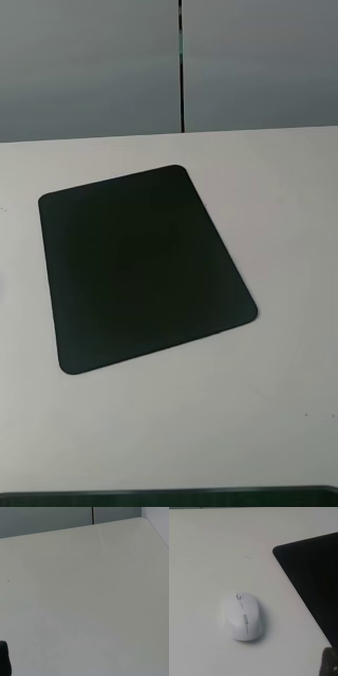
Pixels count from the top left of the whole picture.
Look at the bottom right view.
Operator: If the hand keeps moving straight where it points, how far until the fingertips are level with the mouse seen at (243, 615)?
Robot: 23.2 cm.
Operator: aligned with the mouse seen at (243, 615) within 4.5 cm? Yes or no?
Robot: No.
